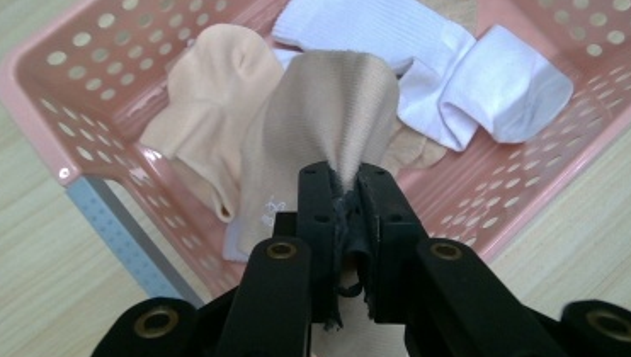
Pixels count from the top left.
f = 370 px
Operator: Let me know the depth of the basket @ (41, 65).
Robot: 17.4 cm
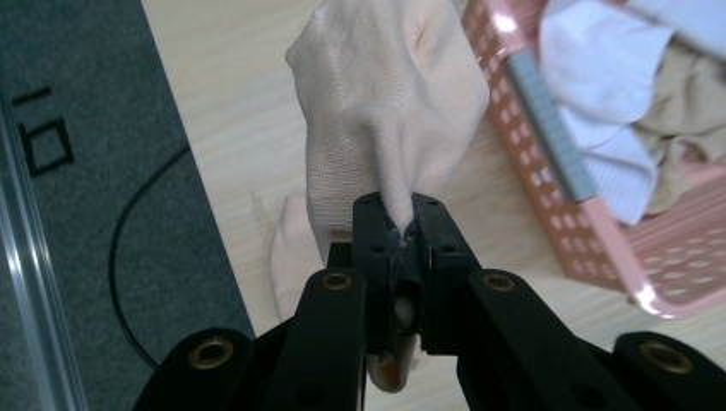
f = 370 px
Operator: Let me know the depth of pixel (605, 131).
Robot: 23.8 cm
